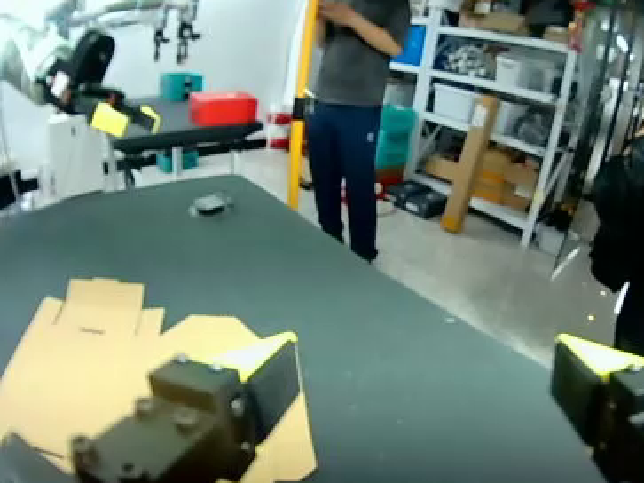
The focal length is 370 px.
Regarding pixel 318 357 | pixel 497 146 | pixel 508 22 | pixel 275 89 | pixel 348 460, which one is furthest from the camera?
pixel 275 89

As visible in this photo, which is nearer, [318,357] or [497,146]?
[318,357]

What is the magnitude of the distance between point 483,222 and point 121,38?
10.823ft

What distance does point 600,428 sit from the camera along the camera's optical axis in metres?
0.06

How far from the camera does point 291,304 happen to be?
532 mm

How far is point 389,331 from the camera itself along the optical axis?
49.0cm

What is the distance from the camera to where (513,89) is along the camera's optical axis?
2.07m

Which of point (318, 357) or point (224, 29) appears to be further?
point (224, 29)

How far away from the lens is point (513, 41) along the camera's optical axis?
77.23 inches

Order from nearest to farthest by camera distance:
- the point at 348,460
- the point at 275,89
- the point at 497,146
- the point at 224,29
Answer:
the point at 348,460 → the point at 497,146 → the point at 224,29 → the point at 275,89

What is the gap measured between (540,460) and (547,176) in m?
2.33

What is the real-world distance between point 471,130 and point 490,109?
20.3 cm

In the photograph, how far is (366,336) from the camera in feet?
1.58

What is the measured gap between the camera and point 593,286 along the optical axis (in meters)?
1.88

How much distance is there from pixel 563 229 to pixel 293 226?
2.22m

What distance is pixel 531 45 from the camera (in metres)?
1.88

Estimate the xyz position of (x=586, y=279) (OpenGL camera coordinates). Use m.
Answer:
(1.671, -0.298, -1.951)

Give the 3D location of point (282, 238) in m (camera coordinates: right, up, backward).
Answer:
(-0.074, 0.004, -0.699)

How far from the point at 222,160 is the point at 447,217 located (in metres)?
1.92

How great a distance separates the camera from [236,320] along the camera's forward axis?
0.49 meters

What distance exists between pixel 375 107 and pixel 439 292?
99.8 cm

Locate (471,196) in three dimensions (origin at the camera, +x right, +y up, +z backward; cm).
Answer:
(103.1, 30.9, -242.1)

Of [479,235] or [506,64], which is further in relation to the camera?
[479,235]
